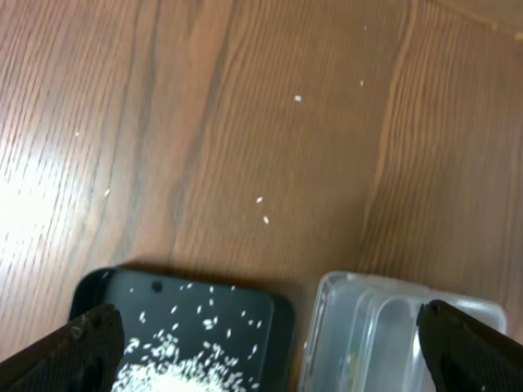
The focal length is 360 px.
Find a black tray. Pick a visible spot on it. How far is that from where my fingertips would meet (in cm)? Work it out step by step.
Where the fingertips would meet: at (264, 321), depth ≈ 9.5 cm
Black tray: at (141, 292), depth ≈ 32.0 cm
Forward = object depth - fingertip depth = 32.0 - 9.5 = 22.5 cm
Right of the fingertips ≈ -11.5 cm
Down from the fingertips ≈ 5.3 cm
Distance = √(forward² + right² + down²) = √(22.5² + (-11.5)² + 5.3²) = 25.8 cm
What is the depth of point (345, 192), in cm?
37.9
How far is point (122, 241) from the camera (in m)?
0.321
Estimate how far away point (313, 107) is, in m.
0.371
